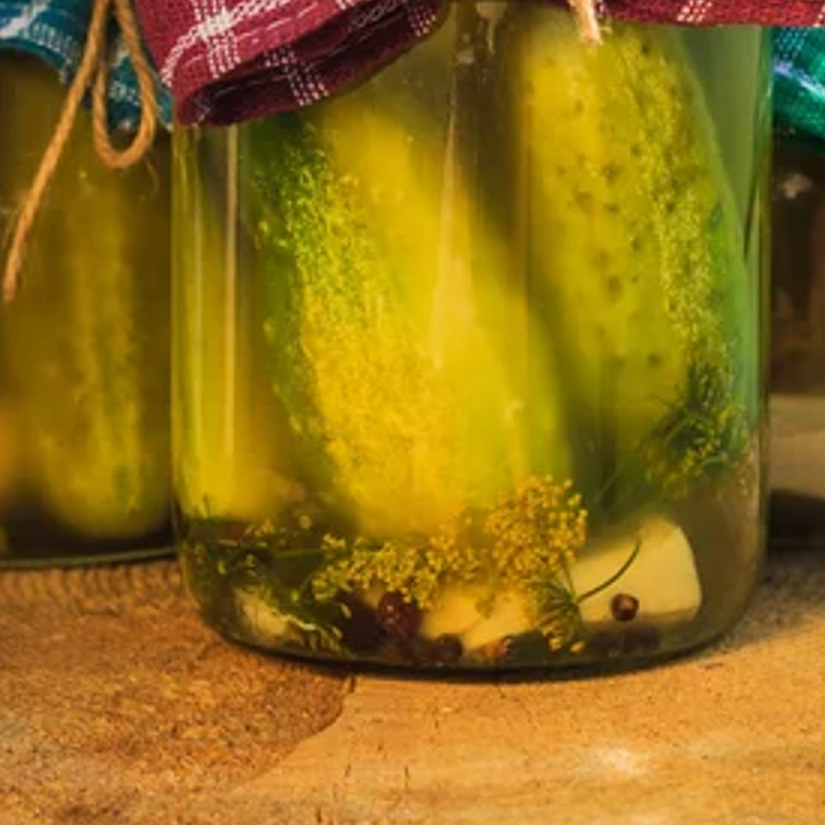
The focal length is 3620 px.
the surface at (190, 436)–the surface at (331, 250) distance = 47 mm
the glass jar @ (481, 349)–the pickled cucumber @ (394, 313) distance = 15 mm
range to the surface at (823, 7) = 580 mm
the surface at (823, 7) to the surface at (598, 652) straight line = 110 mm
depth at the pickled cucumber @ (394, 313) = 579 mm
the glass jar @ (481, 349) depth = 577 mm
